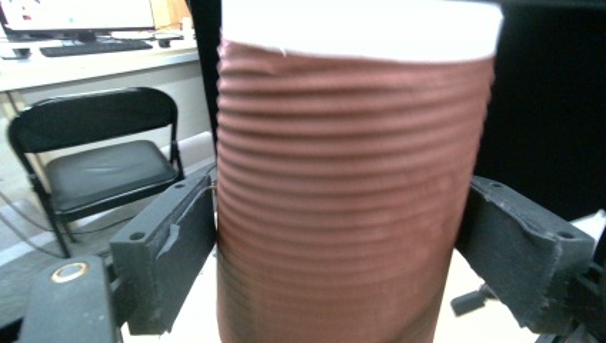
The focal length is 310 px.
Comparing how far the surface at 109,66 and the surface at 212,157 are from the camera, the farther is the surface at 212,157.
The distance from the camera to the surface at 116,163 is 118 cm.
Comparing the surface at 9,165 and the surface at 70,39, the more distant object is the surface at 70,39.
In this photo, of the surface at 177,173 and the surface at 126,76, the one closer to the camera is the surface at 177,173.
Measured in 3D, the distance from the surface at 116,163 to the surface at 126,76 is 49 cm.
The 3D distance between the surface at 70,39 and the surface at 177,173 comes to 93 cm.
